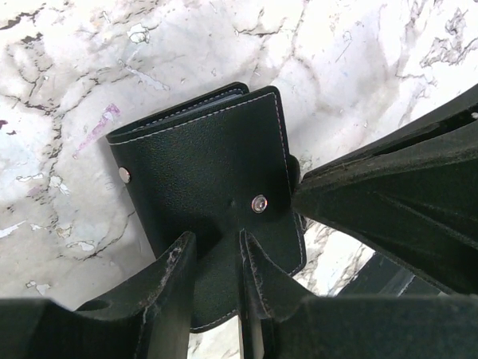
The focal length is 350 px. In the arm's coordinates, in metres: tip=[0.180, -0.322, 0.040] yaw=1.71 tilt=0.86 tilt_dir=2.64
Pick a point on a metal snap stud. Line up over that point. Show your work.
Metal snap stud: pixel (260, 203)
Spot straight below the gripper: (209, 234)
Offset right in the picture ≈ 0.027 m
Offset up in the picture ≈ 0.011 m
Picture right, in the arm's axes = (cos(yaw), sin(yaw)) = (cos(1.71), sin(1.71)) = (-0.139, 0.990)
Picture up, in the arm's axes = (-sin(yaw), cos(yaw)) = (-0.990, -0.139)
Move = offset right × picture right + offset up × picture up = 0.027 × (-0.139, 0.990) + 0.011 × (-0.990, -0.139) = (-0.015, 0.025) m
New position = tip + move = (0.180, -0.322) + (-0.015, 0.025) = (0.165, -0.297) m
Length of the move = √((-0.015)² + 0.025²) = 0.029 m
Lined up already (within 0.02 m)? 0.029 ≥ 0.02, so no
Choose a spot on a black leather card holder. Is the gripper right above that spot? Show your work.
Black leather card holder: pixel (204, 157)
Spot straight below the gripper: (209, 234)
Offset right in the picture ≈ -0.002 m
Offset up in the picture ≈ 0.035 m
Picture right, in the arm's axes = (cos(yaw), sin(yaw)) = (cos(1.71), sin(1.71)) = (-0.139, 0.990)
Picture up, in the arm's axes = (-sin(yaw), cos(yaw)) = (-0.990, -0.139)
Move = offset right × picture right + offset up × picture up = -0.002 × (-0.139, 0.990) + 0.035 × (-0.990, -0.139) = (-0.034, -0.007) m
New position = tip + move = (0.180, -0.322) + (-0.034, -0.007) = (0.146, -0.329) m
Length of the move = √((-0.034)² + (-0.007)²) = 0.035 m
Lined up (within 0.02 m)? 0.035 ≥ 0.02, so no
